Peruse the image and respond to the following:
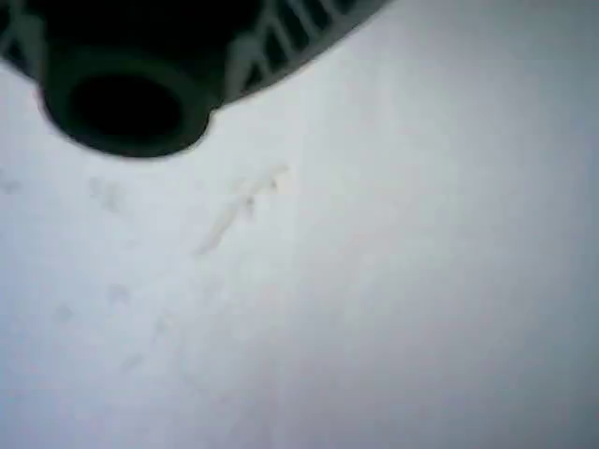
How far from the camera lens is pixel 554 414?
0.862 ft

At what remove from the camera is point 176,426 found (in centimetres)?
24.0

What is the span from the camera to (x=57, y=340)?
229 mm

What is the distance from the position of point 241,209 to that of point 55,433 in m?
0.16

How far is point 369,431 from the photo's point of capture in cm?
25.2

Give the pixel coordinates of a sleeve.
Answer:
[126, 107]

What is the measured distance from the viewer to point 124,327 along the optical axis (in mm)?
232

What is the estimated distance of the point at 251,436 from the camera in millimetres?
245

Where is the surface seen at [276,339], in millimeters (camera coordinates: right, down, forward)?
(-19, 65, 241)

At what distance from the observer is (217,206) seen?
231 millimetres

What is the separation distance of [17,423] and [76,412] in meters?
0.03

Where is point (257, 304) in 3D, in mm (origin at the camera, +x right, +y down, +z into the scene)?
(-29, 45, 238)

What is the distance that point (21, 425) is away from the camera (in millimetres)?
231

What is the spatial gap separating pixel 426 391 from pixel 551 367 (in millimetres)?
80

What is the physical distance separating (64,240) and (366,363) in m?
0.18
